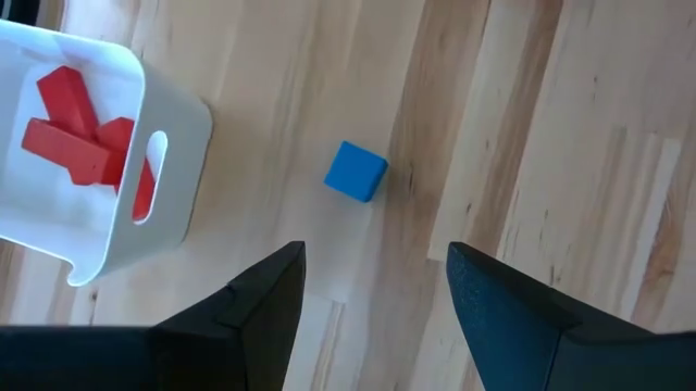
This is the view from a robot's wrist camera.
Does the red block @ [61, 86] lie within pixel columns 0 to width / 2?

yes

From which side should air be blown at the red block @ [61, 86] to move it toward the photo's middle, right or left?

left

